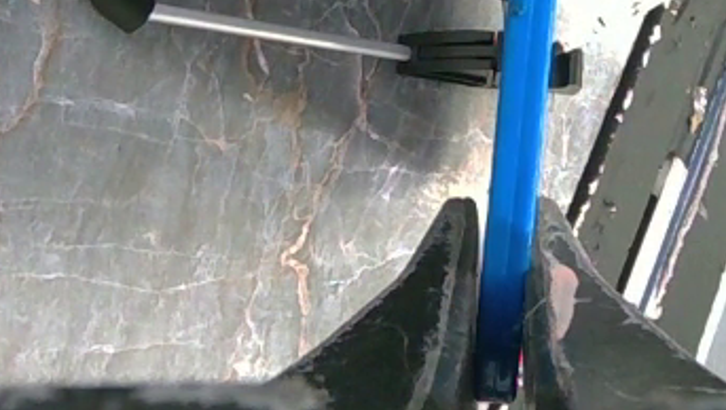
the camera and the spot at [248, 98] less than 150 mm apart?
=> no
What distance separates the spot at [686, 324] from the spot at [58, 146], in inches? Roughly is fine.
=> ~12 in
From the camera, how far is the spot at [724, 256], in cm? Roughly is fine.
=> ~44 cm
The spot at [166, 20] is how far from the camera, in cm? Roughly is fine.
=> ~25 cm
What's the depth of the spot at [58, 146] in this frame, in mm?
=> ~241 mm
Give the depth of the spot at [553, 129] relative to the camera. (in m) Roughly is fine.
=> ~0.35 m
